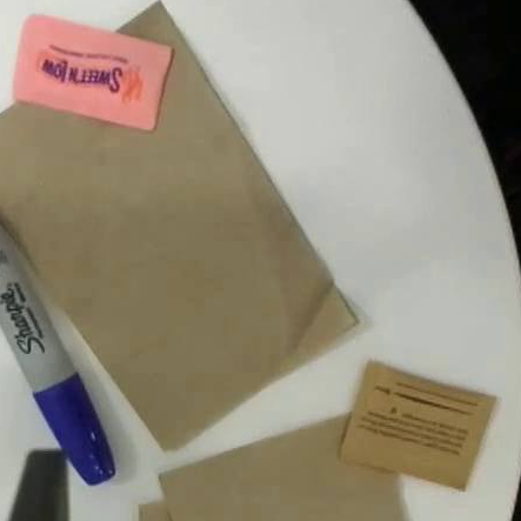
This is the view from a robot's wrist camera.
### Edge to edge, how wide is the pink packet?
0.035 m

### Please tell me how long the pink packet is.
0.062 m

### Work out how far the pink packet is from the camera's viewpoint.
0.361 m

